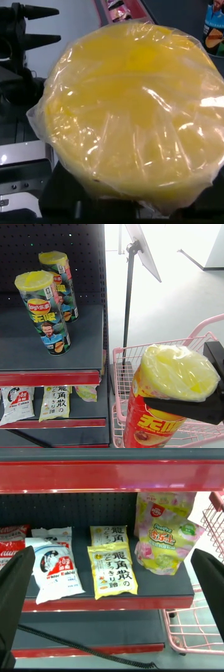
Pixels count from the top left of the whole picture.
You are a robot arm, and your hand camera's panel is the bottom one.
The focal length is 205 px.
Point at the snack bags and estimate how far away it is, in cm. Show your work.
Position in the image: (112, 569)
Edge pixels: (92, 573), (132, 567)
Apparent size = √((132 − 92)² + (573 − 567)²) = 40 px
Actual size ≈ 12.1 cm
Depth = focal length × actual size / apparent size = 205 × 12.1 / 40 = 62.0 cm
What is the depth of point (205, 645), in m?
0.950
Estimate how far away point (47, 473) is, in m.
0.259
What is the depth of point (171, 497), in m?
0.602
